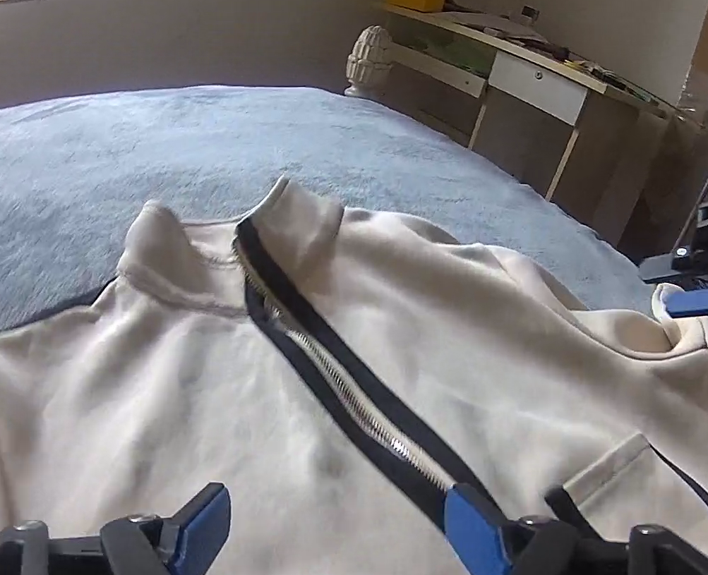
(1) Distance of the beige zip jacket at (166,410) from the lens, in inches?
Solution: Roughly 9.4 inches from the viewpoint.
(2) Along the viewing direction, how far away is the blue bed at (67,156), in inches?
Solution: The camera is 18.8 inches from the blue bed at (67,156).
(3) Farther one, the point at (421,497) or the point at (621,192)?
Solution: The more distant is the point at (621,192).
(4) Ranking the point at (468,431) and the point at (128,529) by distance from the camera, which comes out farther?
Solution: It would be the point at (468,431).
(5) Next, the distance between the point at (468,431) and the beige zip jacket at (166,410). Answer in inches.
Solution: About 6.3 inches apart.
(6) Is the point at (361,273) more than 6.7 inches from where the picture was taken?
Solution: Yep
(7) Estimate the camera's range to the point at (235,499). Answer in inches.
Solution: It's roughly 8.3 inches from the lens.
